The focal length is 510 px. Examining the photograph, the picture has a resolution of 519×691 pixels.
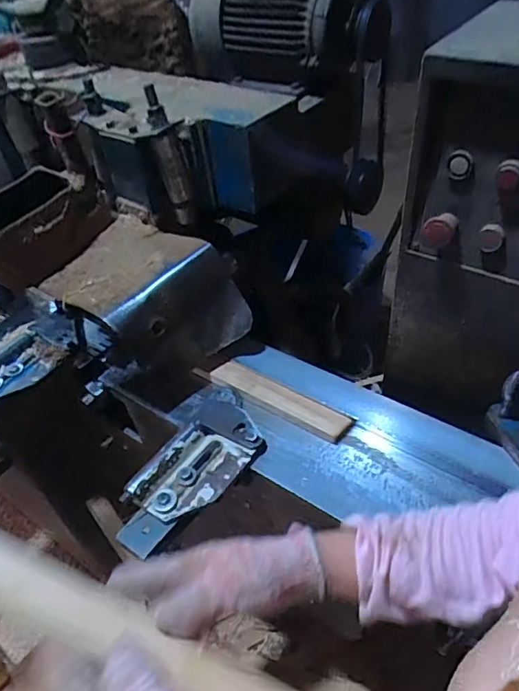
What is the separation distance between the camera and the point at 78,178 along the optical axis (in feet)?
2.535

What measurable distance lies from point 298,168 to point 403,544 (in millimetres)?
862

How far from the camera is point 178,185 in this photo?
0.798 metres

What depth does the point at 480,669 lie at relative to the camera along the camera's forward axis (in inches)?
10.94

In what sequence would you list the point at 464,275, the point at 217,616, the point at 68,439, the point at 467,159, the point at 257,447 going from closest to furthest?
the point at 217,616 → the point at 467,159 → the point at 464,275 → the point at 257,447 → the point at 68,439

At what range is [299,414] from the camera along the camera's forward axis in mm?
753

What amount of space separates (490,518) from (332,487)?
10.81 inches

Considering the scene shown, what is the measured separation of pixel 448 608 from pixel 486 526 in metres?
0.075

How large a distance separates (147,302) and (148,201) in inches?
8.03

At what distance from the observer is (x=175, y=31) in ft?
8.080

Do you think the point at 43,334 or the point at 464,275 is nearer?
the point at 464,275

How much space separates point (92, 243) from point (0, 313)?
33.0 cm

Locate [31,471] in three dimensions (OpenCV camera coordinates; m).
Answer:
(-0.439, 0.244, 0.975)

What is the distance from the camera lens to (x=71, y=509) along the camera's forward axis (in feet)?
3.467

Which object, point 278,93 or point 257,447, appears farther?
point 278,93

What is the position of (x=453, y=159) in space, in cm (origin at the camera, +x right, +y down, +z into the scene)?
(21.8, -20.7, 57.9)

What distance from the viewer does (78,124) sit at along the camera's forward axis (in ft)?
2.598

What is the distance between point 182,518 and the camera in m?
0.660

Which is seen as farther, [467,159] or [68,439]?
[68,439]

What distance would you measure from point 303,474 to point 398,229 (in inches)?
35.68

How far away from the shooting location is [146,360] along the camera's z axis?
748 mm

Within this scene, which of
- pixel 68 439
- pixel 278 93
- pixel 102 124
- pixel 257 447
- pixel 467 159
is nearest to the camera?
pixel 467 159

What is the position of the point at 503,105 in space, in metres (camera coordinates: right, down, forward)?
(0.252, -0.247, 0.534)
